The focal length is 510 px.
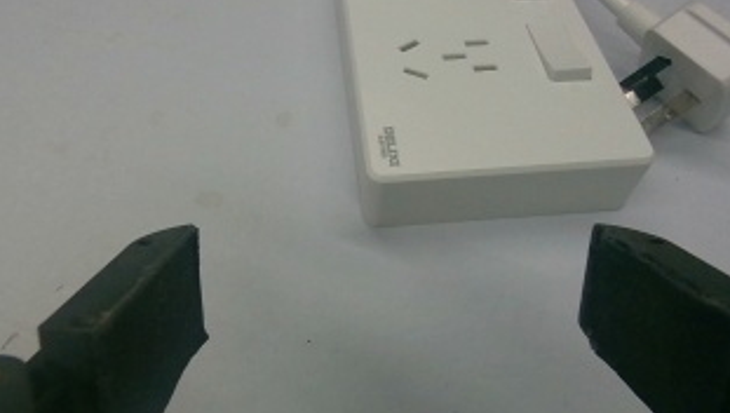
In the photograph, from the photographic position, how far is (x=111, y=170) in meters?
0.175

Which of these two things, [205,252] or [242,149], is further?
[242,149]

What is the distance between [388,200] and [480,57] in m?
0.062

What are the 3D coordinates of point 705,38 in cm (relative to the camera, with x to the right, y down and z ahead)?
(11.0, -5.4, 17.0)

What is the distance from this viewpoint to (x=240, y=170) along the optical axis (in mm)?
177

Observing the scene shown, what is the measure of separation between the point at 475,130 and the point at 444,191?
0.070 ft

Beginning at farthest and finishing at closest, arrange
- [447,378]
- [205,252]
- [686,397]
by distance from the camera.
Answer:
[205,252]
[447,378]
[686,397]

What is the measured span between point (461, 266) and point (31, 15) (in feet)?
0.709

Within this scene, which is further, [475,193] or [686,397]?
[475,193]

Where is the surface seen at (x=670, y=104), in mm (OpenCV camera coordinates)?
(107, -36, 183)

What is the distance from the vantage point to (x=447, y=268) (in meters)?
0.157

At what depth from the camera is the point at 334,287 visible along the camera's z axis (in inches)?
5.99

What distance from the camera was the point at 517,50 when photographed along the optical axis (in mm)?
177

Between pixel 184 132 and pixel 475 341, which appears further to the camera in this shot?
pixel 184 132

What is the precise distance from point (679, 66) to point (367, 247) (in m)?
0.123

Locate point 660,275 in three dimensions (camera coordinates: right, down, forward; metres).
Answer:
(0.044, 0.010, 0.078)

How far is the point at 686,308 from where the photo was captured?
0.073 m

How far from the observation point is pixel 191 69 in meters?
0.205

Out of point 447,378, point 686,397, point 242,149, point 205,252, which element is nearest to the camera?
point 686,397

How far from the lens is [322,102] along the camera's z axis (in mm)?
196

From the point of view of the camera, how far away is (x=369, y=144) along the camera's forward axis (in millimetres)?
152

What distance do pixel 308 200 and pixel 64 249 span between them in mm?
79

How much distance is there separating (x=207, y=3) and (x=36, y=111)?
0.087 m
